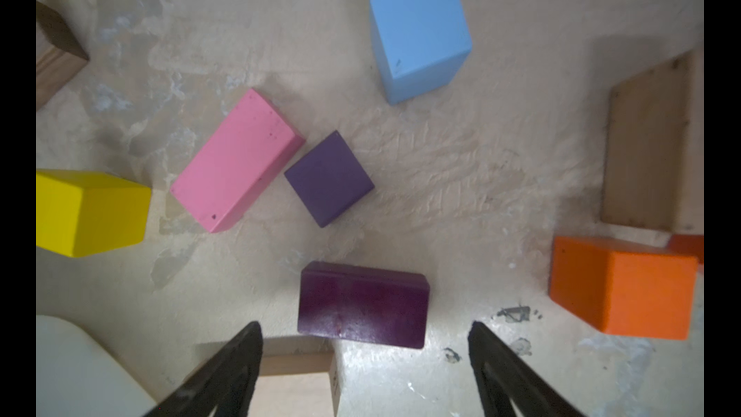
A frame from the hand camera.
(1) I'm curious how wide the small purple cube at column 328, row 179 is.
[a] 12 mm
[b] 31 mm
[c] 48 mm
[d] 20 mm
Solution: b
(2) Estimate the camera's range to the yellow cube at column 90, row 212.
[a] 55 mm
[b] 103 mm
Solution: b
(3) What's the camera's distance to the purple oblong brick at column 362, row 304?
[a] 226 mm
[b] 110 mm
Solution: b
